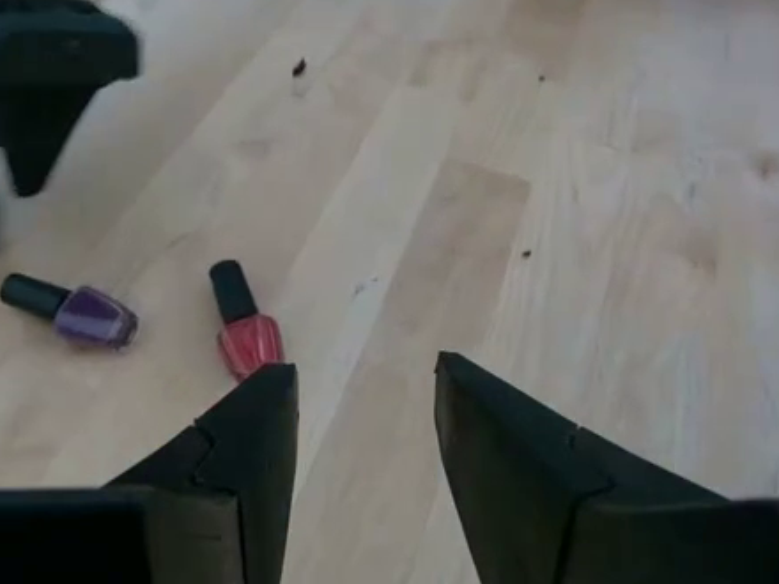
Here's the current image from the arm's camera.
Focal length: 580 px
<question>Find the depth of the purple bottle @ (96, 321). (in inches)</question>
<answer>~9.5 inches</answer>
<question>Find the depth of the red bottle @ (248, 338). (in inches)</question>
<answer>~9.2 inches</answer>
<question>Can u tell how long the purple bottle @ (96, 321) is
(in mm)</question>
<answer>~63 millimetres</answer>
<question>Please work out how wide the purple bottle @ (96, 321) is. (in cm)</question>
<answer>~2.0 centimetres</answer>
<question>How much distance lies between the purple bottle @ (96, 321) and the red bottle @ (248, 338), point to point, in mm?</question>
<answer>~65 millimetres</answer>
